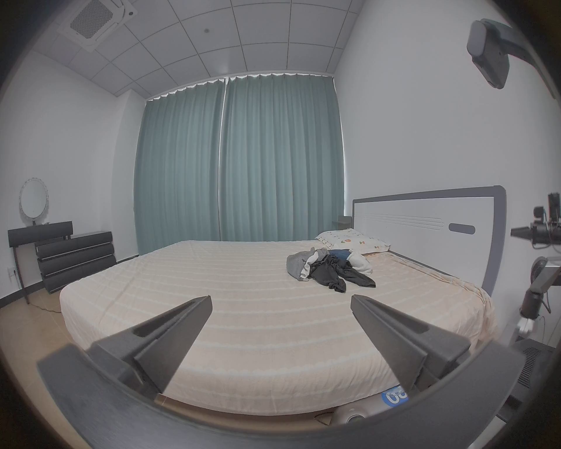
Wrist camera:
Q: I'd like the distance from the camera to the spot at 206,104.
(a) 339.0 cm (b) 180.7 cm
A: b
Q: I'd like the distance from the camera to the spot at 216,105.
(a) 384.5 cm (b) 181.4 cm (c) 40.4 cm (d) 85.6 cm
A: b
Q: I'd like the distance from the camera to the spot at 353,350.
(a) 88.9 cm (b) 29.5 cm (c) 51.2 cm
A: b
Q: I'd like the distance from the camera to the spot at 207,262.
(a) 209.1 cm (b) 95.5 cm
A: b
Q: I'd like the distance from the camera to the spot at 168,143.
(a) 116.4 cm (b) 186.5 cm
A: b
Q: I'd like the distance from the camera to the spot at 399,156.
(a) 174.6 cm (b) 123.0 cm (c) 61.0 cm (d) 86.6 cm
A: d
